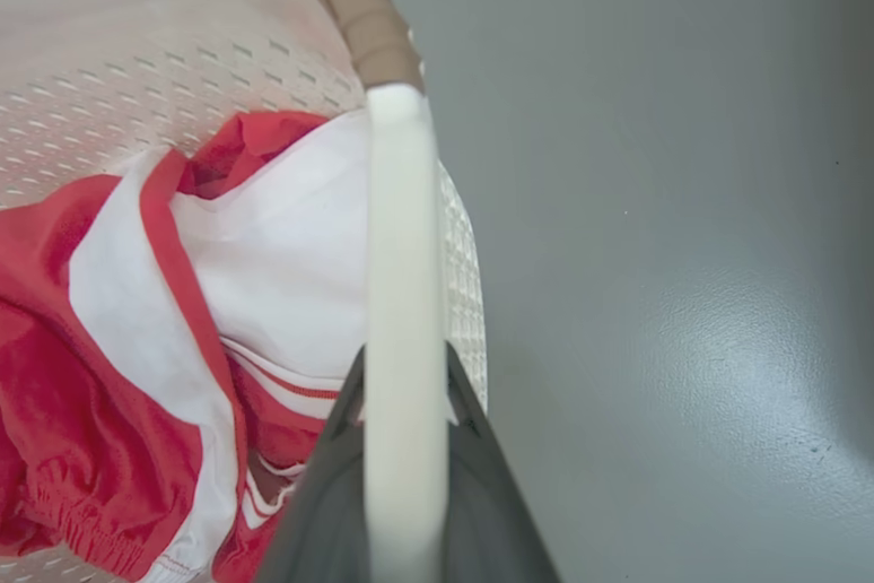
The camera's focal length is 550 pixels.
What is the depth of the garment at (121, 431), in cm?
19.3
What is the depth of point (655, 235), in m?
0.201
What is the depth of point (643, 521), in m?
0.201
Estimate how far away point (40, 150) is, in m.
0.211
